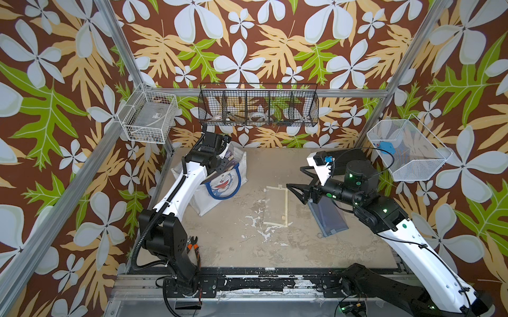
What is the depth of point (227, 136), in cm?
76.5
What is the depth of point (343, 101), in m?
1.01
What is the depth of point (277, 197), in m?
1.01
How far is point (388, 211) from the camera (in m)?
0.45
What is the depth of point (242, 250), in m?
0.85
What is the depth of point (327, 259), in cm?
82.9
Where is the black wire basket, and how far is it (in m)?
(224, 104), 0.986 m
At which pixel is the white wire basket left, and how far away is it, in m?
(150, 114), 0.881 m
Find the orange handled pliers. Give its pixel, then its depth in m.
(193, 240), 0.872 m
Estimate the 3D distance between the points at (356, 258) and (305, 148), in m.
0.67
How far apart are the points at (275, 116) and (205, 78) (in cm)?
43.2
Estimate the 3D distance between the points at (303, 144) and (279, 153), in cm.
16.9
